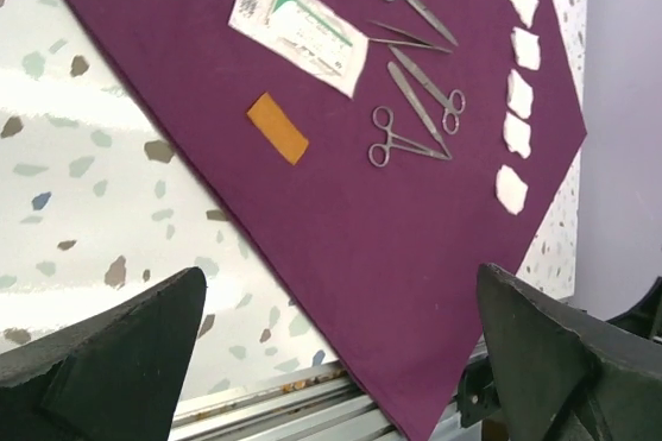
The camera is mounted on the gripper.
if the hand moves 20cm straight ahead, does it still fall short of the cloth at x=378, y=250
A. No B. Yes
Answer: A
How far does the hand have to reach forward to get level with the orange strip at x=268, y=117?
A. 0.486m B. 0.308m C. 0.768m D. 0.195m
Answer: D
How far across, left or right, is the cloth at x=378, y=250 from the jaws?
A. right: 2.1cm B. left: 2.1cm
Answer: A
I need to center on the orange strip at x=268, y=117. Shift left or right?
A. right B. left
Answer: B
